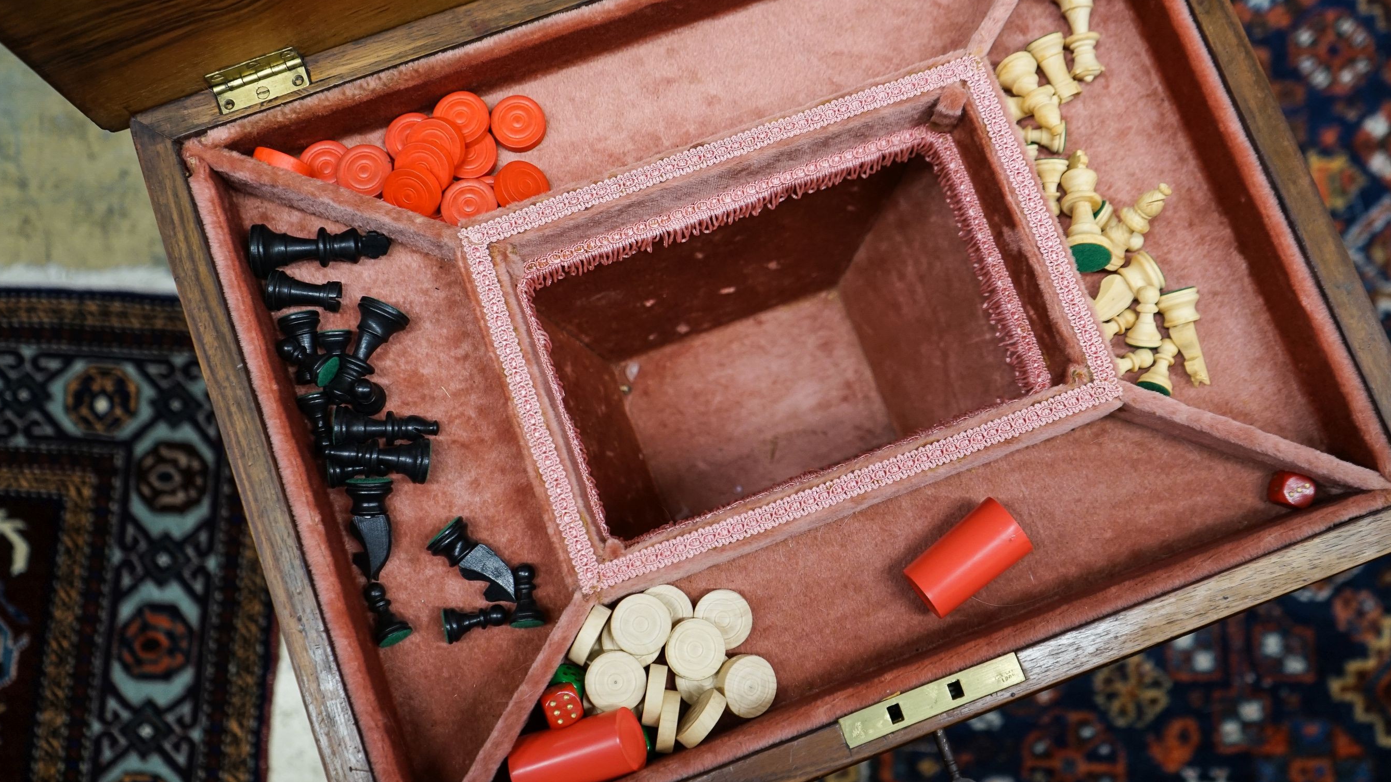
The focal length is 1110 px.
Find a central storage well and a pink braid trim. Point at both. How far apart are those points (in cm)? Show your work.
Central storage well: pixel (774, 343), depth ~ 61.8 cm
Pink braid trim: pixel (858, 476), depth ~ 44.1 cm
Offset across the image ~ 5.8 cm
Depth offset = 61.8 - 44.1 = 17.7 cm
Total distance = sqrt(offset across the image**2 + depth offset**2) = sqrt(5.8**2 + 17.7**2) = 18.6 cm
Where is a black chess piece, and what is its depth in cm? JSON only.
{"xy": [311, 248], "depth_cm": 47.4}
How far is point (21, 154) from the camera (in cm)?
74.9
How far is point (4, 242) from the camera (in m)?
0.731
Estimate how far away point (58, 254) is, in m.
0.728
